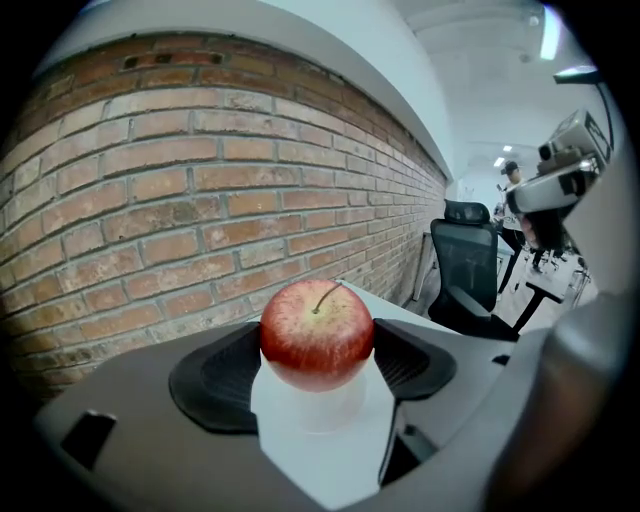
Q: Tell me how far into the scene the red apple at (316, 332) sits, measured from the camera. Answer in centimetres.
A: 7 cm
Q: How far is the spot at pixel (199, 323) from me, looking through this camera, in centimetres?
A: 26 cm
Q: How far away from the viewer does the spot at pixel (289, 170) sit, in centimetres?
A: 33 cm
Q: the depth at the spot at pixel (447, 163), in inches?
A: 44 in
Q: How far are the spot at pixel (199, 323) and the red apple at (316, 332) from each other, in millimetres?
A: 345 mm
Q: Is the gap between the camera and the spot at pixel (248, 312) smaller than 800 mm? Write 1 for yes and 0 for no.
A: 1
